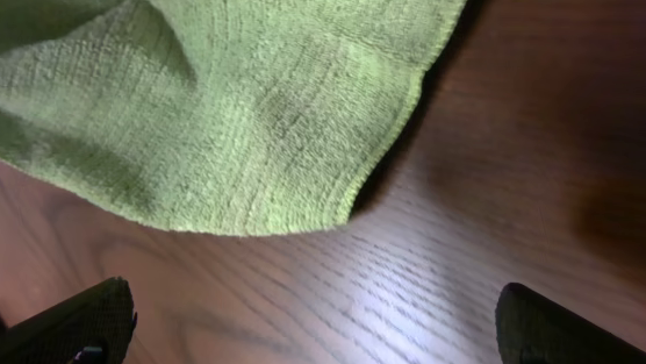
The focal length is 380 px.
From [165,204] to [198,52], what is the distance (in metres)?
0.085

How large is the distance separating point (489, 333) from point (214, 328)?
0.149 meters

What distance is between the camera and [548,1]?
118mm

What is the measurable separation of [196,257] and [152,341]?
80 mm

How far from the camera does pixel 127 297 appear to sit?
0.307ft

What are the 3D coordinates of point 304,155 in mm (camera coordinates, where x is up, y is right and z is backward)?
(12, -8, -165)

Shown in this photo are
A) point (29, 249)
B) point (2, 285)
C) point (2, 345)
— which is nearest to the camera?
point (2, 345)

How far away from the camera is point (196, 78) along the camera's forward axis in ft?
0.659

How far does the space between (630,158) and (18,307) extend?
0.534m

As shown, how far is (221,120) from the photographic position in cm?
19.3

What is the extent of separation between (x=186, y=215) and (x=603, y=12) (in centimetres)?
19.3

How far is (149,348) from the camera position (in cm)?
25.4

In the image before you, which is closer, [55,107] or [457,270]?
[457,270]

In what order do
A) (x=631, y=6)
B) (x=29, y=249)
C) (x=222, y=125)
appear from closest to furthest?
(x=631, y=6)
(x=222, y=125)
(x=29, y=249)

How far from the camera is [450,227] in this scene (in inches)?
5.45

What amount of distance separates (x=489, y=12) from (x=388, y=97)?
4.4 centimetres

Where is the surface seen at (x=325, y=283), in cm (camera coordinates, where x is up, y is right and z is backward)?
(-4.5, 0.1, -17.0)

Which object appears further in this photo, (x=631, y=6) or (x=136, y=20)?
(x=136, y=20)

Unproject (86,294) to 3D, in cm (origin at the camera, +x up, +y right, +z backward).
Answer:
(-2.4, -5.1, -8.0)

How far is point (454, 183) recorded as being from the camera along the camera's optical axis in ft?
0.450

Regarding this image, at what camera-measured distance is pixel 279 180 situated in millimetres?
173

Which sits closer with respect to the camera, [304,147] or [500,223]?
[500,223]

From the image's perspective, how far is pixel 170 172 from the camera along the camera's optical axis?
0.208 meters
